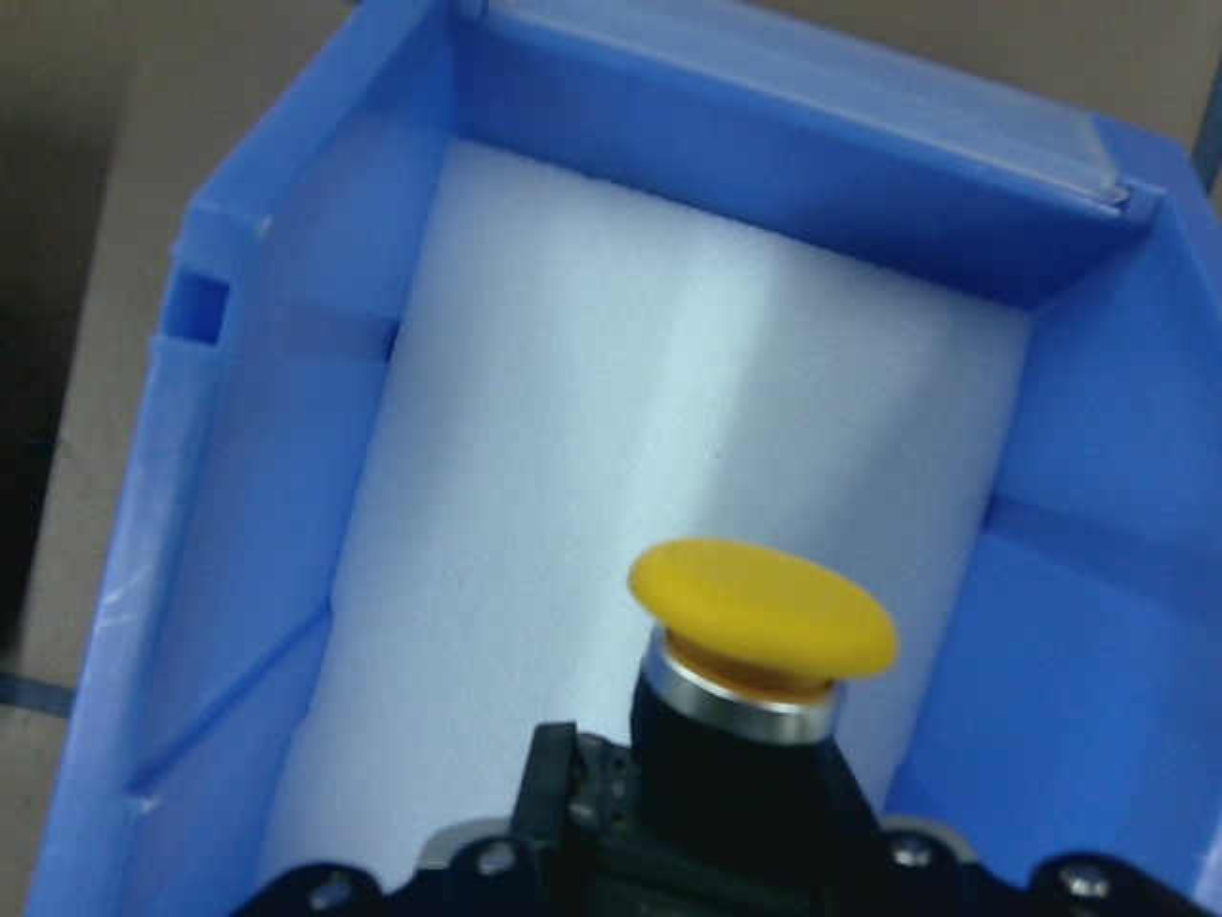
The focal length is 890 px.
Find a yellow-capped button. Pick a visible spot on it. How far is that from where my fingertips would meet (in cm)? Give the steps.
Where the fingertips would meet: pixel (680, 778), depth: about 16.0 cm
Yellow-capped button: pixel (762, 629), depth: about 13.1 cm
Ahead = object depth - fingertip depth = 13.1 - 16.0 = -2.9 cm
Right of the fingertips: about 1.0 cm
Down from the fingertips: about -3.2 cm
Distance = sqrt(ahead^2 + right^2 + down^2) = sqrt((-2.9)^2 + 1.0^2 + (-3.2)^2) = 4.4 cm
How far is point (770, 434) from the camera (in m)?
0.25
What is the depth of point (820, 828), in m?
0.12
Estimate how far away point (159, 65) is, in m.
0.27
